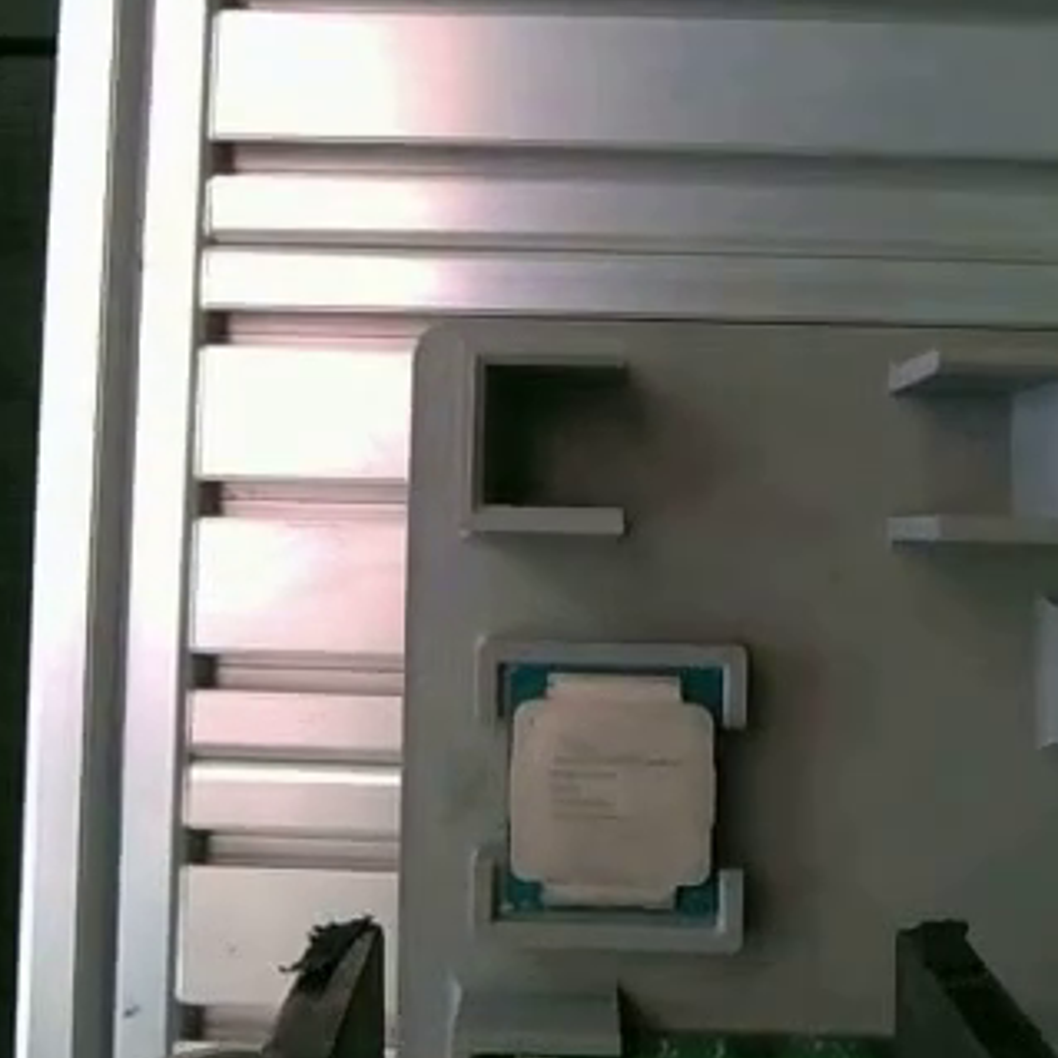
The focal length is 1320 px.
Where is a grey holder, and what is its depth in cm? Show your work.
Position in the image: (1033, 406)
Endpoints: (996, 349), (996, 542)
Apparent size = 542 − 349 = 193 px
Physical size ≈ 3.8 cm
Distance = focal length × physical size ÷ apparent size = 1320 × 3.8 ÷ 193 = 26.0 cm
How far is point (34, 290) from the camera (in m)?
1.164
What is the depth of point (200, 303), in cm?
30.9
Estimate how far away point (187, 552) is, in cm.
30.5
